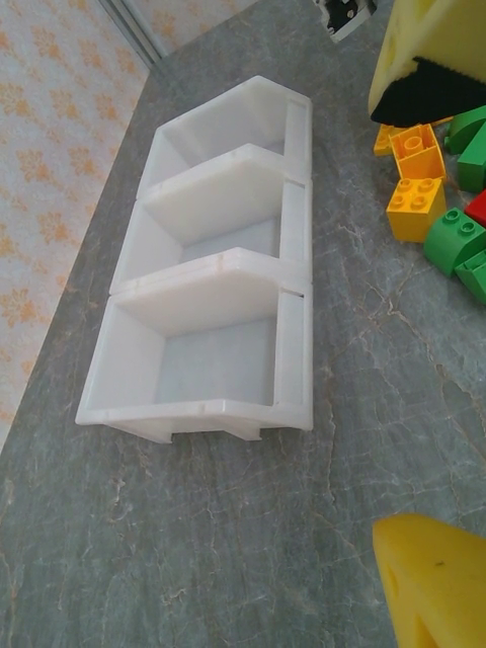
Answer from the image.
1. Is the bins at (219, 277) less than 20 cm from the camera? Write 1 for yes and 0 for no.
0
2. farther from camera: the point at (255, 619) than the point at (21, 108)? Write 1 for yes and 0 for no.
0
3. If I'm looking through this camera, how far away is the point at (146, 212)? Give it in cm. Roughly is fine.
roughly 42 cm
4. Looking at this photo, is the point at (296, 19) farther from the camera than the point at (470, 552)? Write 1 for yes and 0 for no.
1
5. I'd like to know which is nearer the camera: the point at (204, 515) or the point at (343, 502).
the point at (343, 502)
